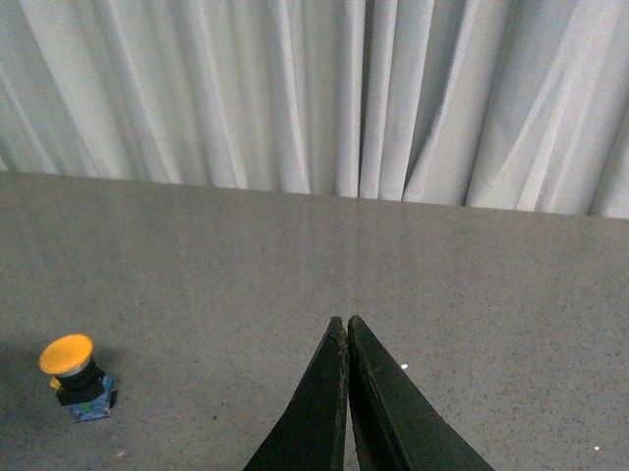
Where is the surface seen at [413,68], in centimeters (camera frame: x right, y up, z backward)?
(13.3, 23.3, -52.7)

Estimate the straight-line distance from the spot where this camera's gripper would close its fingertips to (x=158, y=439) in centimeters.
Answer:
29.6

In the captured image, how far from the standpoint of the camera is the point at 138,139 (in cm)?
73.4

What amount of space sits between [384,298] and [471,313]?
0.316 ft

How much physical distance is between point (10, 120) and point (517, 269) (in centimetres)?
94.6

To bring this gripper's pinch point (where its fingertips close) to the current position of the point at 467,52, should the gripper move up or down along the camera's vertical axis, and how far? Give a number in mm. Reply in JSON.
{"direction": "up", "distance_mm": 271}

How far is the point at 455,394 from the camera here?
34.9 centimetres

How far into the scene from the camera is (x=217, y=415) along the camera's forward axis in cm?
33.9

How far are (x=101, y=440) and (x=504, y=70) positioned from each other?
0.615 m

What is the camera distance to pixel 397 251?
1.772 ft

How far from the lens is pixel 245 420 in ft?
1.094

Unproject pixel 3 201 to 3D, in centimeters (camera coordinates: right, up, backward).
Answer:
(-56.7, 7.0, -70.5)

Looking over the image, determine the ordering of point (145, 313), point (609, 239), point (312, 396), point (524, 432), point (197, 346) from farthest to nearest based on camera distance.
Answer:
point (609, 239) > point (145, 313) > point (197, 346) > point (524, 432) > point (312, 396)

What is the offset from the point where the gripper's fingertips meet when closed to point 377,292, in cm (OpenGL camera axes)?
(6.8, -4.1, -36.9)

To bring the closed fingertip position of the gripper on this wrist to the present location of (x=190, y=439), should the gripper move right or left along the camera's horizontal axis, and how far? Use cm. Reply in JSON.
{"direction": "left", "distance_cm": 11.1}

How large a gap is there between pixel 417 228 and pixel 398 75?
0.724ft

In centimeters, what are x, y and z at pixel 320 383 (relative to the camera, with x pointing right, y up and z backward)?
(0.1, -2.7, -7.3)

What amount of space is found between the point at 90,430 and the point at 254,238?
31.6 centimetres

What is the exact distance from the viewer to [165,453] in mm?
311

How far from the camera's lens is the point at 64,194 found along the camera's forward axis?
2.371 feet

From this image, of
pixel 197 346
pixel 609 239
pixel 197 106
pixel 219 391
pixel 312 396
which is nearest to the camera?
pixel 312 396

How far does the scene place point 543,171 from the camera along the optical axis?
57.6 centimetres

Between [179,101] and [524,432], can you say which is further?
[179,101]

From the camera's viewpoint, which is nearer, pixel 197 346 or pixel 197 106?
pixel 197 346

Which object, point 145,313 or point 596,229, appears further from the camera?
point 596,229

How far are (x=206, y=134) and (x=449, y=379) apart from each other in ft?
1.794

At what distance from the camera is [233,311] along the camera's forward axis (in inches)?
17.61
